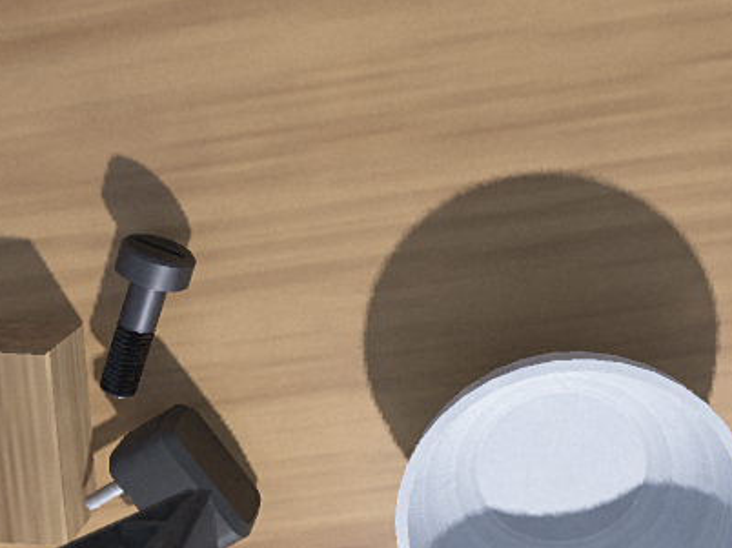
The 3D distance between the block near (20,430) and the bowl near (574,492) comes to 152 millimetres.
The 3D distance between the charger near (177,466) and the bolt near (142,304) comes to 44 millimetres.
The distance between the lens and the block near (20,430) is 229 millimetres.
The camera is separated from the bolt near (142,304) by 224 millimetres.
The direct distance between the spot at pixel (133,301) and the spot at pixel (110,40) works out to 65 millimetres.
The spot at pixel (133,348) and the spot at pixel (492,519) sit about 111 millimetres from each other.
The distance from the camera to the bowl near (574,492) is 238 millimetres.
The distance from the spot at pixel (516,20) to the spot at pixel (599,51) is 22 millimetres.
